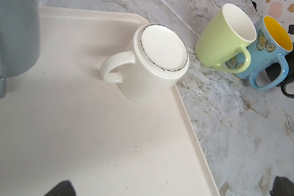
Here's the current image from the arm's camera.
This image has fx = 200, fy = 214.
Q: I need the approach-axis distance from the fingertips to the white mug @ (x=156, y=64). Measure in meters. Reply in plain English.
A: Only counting the approach direction, the white mug @ (x=156, y=64) is forward of the fingertip plane by 0.156 m.
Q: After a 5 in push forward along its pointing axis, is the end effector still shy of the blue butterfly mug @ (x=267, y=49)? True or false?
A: True.
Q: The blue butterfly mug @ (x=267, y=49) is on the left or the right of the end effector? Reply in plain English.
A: Aligning the TCP with the blue butterfly mug @ (x=267, y=49) requires a shift to the right.
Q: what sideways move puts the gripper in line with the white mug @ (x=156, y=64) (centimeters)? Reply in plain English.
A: Seen from the wrist camera, the white mug @ (x=156, y=64) is offset from the fingertips by 2.3 cm to the left.
